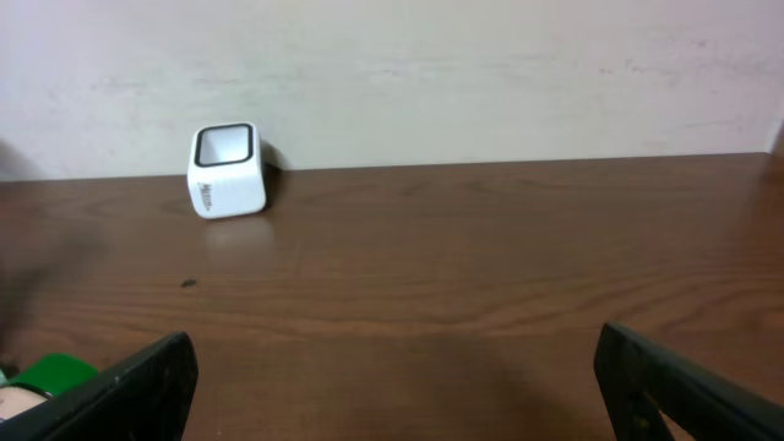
Question: Planning a pinch grasp: is the small white box narrower than the 40mm finger gap? True or false?
Answer: False

Question: Find the distance between the small white box and the camera.
Answer: ~472mm

